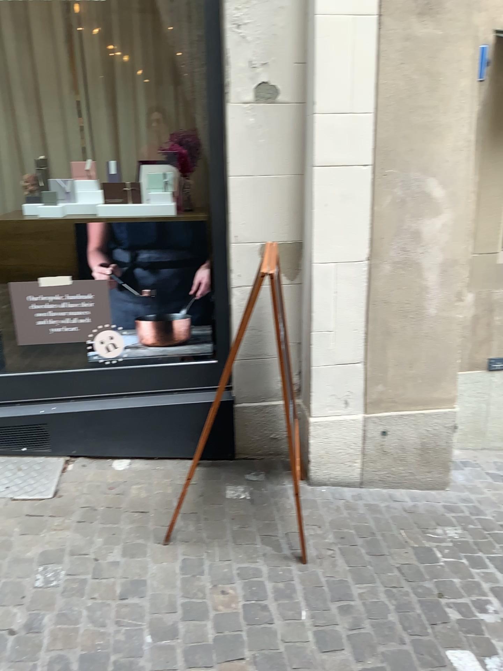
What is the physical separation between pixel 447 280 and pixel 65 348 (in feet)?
6.05

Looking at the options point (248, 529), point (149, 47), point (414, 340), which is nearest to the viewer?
point (248, 529)

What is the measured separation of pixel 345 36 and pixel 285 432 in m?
1.63

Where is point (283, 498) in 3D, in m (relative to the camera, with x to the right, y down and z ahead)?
(0.15, 0.78, 2.55)

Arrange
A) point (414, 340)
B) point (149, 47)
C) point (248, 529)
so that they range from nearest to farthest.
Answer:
point (248, 529)
point (414, 340)
point (149, 47)

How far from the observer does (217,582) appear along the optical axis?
6.68ft

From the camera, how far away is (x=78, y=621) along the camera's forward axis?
1821 millimetres

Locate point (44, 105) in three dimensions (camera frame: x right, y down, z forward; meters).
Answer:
(-1.07, -1.16, 2.89)

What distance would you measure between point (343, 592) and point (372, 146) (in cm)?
176

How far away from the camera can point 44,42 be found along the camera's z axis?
2.79 metres

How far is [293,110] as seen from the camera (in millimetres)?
2402

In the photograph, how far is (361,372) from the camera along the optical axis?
2.57 m

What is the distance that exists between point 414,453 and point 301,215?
1.28 metres

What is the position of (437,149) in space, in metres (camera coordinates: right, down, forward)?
(0.79, -0.76, 2.36)

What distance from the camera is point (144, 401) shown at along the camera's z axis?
2746mm

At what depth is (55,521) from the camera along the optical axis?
7.37ft

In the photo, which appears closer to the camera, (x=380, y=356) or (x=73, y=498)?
(x=73, y=498)

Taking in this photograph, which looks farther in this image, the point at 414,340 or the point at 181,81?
the point at 181,81

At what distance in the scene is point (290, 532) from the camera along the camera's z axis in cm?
231

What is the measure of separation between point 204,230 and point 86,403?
3.32 feet

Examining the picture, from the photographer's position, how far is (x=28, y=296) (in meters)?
2.57

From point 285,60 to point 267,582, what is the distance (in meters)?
2.08

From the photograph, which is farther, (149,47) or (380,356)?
(149,47)
